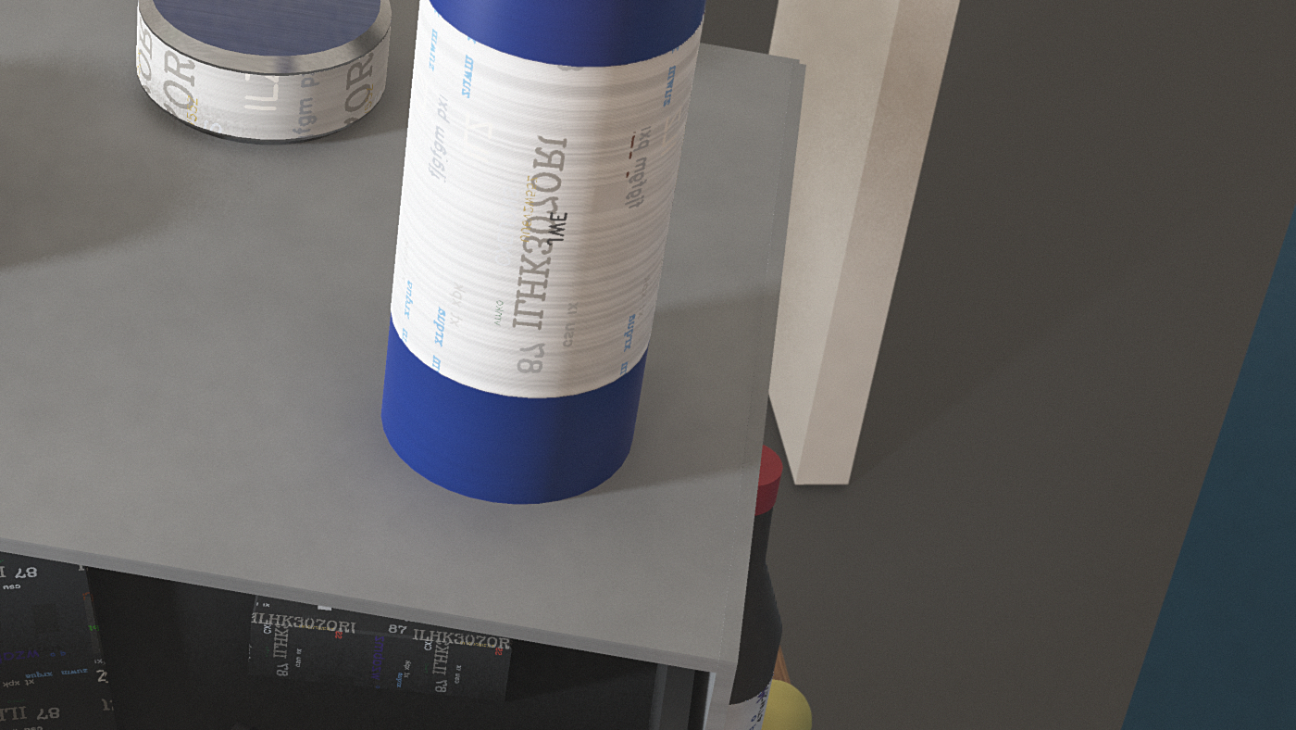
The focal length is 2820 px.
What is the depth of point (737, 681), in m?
1.244
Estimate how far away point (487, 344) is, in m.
0.783
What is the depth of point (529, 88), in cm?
73.1
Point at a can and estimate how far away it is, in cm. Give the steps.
Position in the image: (264, 65)
Opposite edges: (137, 72), (386, 72)
Span in pixels = 386 − 137 = 249 px
Actual span ≈ 8.3 cm
Distance from the camera = focal length × actual span / span in pixels = 2820 × 8.3 / 249 = 94.0 cm
